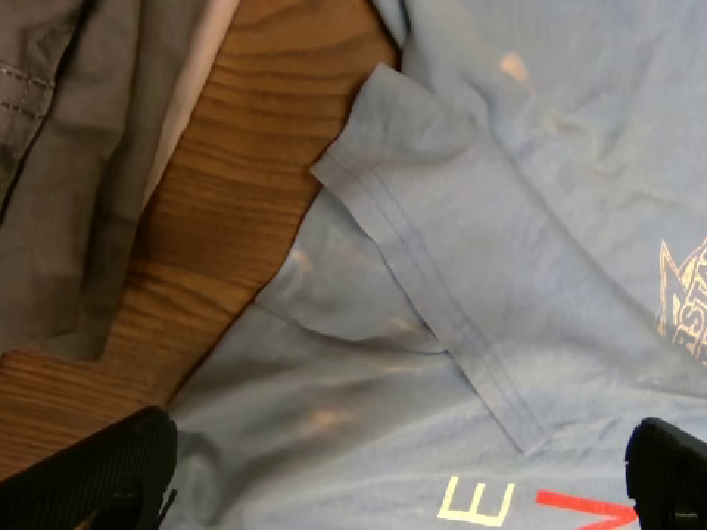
<question>Would a gripper starting at the right edge of the image have less or more risk of hitting the light blue T-shirt at (x=578, y=265) than one at the left edge?</question>
<answer>more</answer>
<question>Suppose someone pokes the grey garment at (x=41, y=284) so it slides right in the picture; does it go away from the centre or toward the centre of the frame?</question>
<answer>toward the centre</answer>
